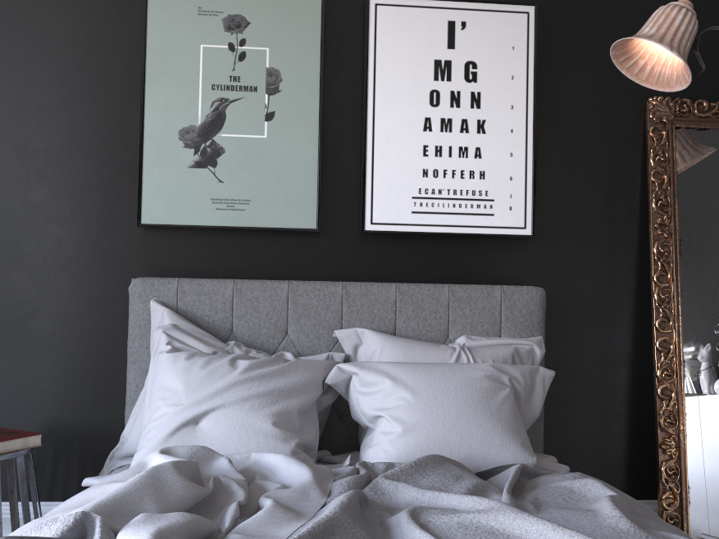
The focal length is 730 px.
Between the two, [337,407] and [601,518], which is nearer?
[601,518]

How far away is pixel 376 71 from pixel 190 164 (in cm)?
92

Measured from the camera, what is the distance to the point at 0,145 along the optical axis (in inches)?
125

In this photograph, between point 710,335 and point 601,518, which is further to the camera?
point 710,335

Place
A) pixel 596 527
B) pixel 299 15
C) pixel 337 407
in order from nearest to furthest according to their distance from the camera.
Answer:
pixel 596 527 < pixel 337 407 < pixel 299 15

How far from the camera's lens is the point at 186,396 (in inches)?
98.4

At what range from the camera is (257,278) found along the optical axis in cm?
323

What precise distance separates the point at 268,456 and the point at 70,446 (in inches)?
58.2

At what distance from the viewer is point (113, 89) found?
323 cm

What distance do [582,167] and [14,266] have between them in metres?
2.57

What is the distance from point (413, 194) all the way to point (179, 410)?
55.8 inches

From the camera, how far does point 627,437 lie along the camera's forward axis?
3.32 m

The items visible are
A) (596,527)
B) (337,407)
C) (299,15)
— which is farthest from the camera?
(299,15)

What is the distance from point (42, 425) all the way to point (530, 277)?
2.25 meters

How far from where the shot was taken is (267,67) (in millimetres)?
3230

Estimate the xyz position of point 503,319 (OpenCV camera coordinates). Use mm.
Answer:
(625, 219, 3134)

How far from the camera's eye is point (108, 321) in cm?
318

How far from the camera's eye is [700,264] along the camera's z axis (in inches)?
129

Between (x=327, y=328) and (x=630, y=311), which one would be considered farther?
(x=630, y=311)

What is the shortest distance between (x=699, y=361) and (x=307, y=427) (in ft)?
5.99

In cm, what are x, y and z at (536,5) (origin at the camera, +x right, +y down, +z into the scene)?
(81, -120, 332)

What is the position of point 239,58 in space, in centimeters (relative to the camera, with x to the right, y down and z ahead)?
(-53, -93, 322)

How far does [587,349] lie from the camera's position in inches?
131
